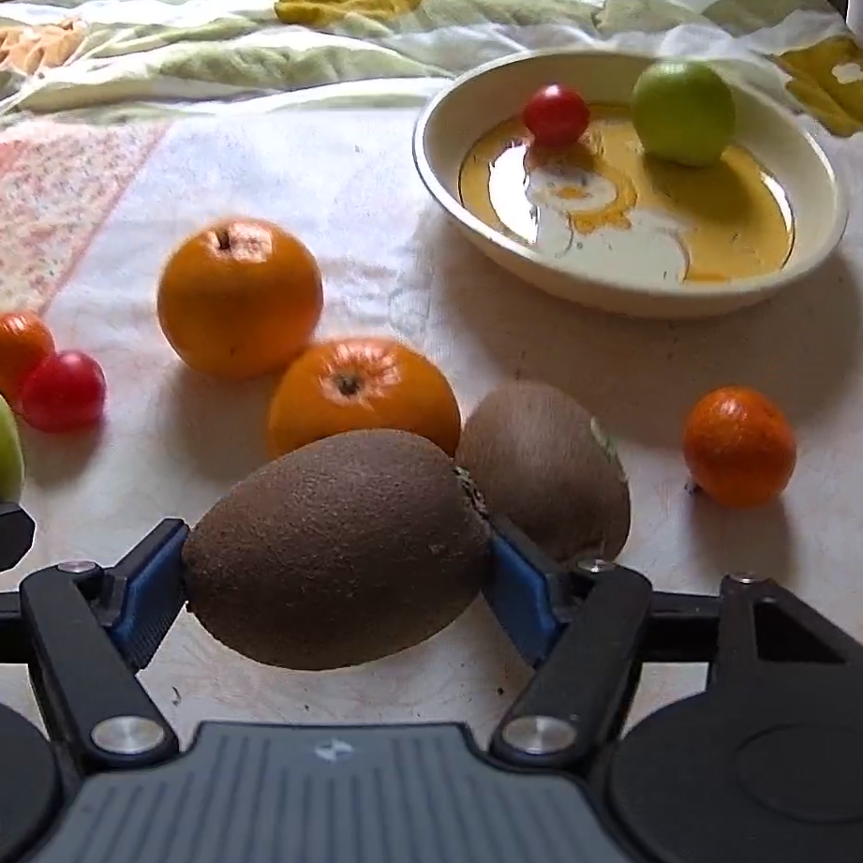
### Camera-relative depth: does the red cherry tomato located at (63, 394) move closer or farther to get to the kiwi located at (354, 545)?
closer

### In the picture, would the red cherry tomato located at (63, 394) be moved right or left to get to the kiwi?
right

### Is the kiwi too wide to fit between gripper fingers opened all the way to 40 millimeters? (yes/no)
yes

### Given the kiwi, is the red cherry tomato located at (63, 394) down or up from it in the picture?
up

